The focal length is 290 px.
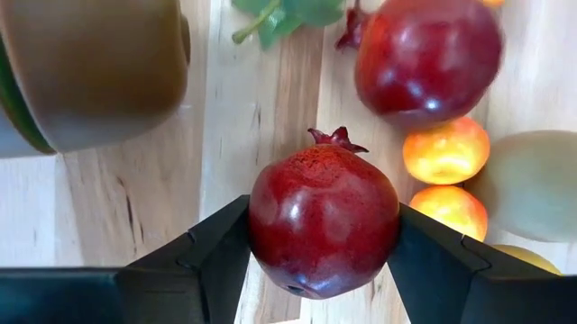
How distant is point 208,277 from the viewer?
6.4 centimetres

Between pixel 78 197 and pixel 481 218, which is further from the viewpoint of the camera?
pixel 481 218

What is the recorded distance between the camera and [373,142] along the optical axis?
0.426 ft

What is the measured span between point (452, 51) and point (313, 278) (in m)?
0.077

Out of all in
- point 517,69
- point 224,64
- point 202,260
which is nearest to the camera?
point 202,260

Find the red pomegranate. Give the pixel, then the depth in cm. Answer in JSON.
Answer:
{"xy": [323, 219], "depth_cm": 7.9}

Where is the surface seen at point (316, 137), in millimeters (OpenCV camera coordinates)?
(10, -10, 109)

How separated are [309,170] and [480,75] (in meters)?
0.061

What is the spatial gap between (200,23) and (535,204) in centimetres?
14.6

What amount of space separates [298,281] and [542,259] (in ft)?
0.403

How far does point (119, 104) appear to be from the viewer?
0.066 metres

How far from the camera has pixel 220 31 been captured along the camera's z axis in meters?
0.104

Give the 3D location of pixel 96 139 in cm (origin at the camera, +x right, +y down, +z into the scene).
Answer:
(-4.6, -0.6, 6.9)

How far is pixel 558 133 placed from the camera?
0.119 metres

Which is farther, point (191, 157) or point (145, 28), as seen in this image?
point (191, 157)

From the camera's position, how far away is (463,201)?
0.117m

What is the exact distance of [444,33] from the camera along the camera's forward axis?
0.083 meters

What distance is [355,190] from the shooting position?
8.2cm
